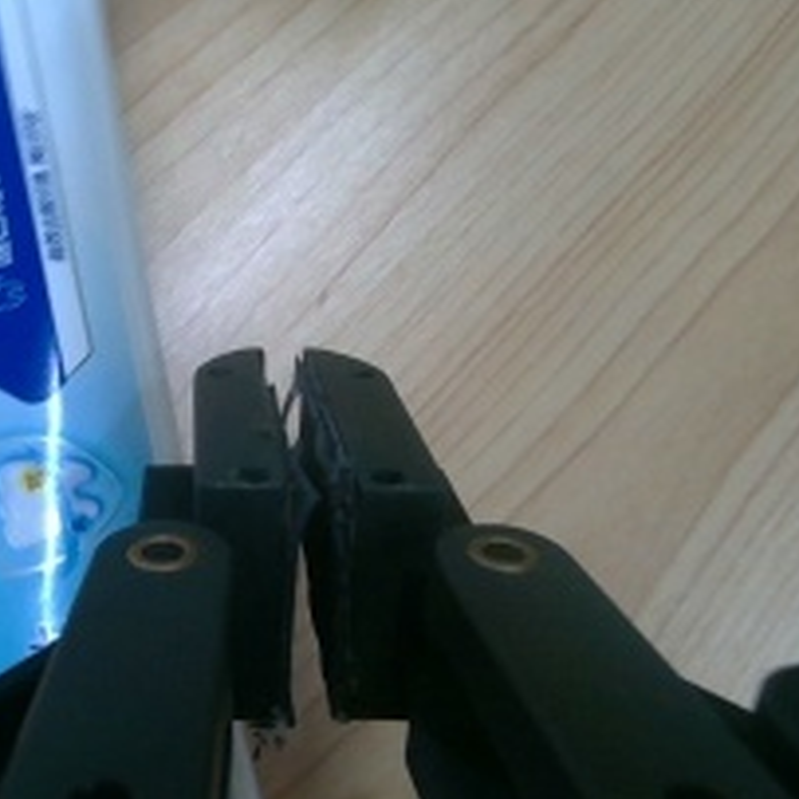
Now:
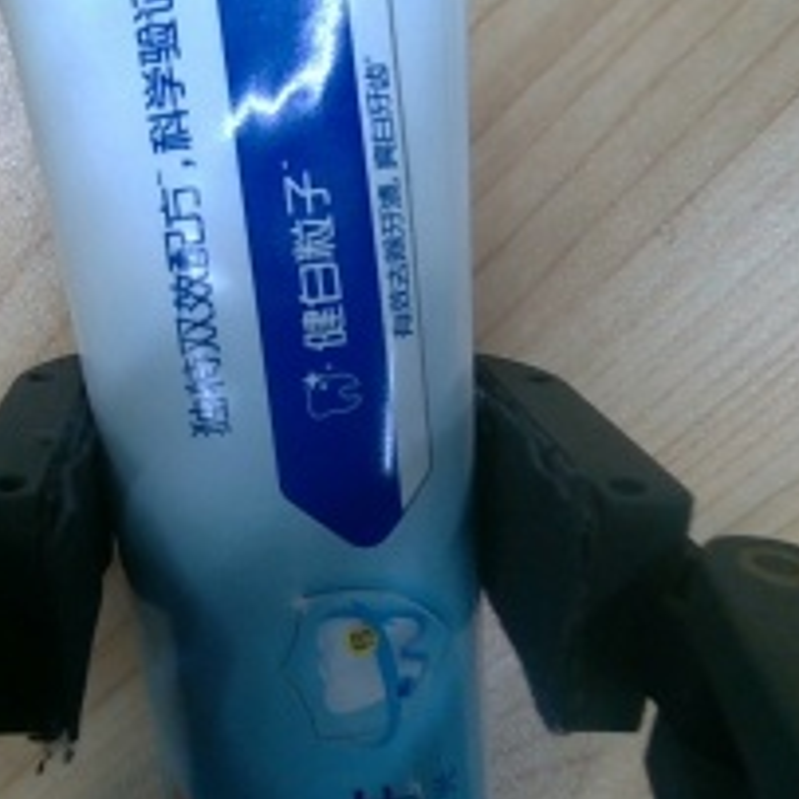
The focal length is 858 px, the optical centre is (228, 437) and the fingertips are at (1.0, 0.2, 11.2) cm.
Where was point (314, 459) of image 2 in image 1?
out of view
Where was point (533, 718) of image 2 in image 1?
[324, 706]
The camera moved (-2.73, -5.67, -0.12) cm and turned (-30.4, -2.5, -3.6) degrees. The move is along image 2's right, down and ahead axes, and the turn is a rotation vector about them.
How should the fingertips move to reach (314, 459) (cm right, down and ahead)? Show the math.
Same point in image 1: out of view, so can't triangulate
Estimated depth ≈ 7.1 cm
Right of the camera = (x − centre x) × depth ÷ focal length = (314 − 228) × 7.1 ÷ 858 = 0.7 cm
Down from the camera = (y − centre y) × depth ÷ focal length = (459 − 437) × 7.1 ÷ 858 = 0.2 cm
From the fingertips = (right, down, depth) − fingertips = (0.7, 0.2, 7.1) − (1.0, 0.2, 11.2) = (-0.3, 0.0, -4.1) cm
Between the fingers? maybe
